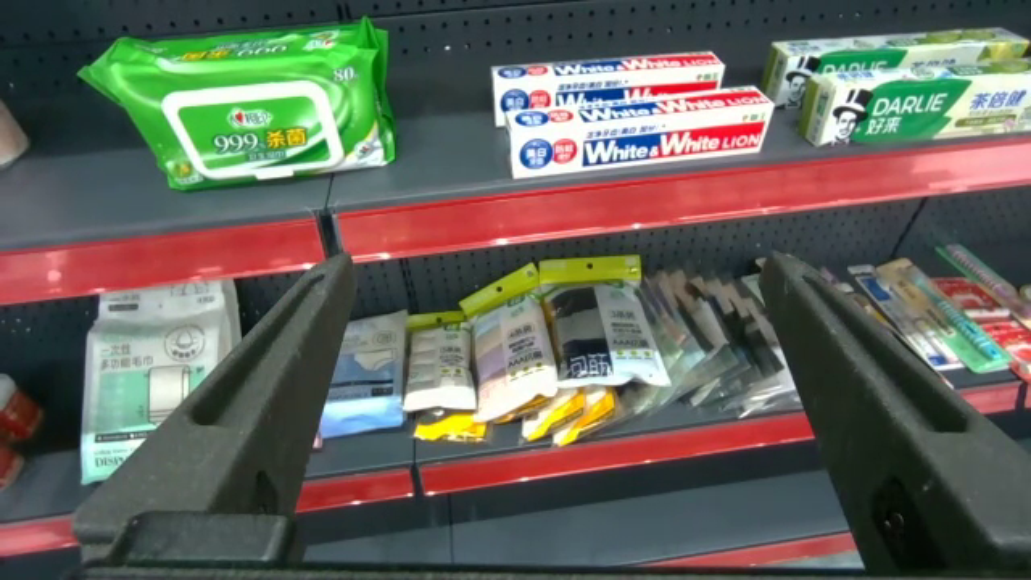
Prompt: Quick check: width of the green wipes?
Response: Best guess: 11.3 cm.

Prompt: Distance of the green wipes from the lens?
Response: Close to 38.9 cm.

Prompt: What is the true length of the green wipes, not its size in pixels?
Response: Around 18.5 cm, longest side.

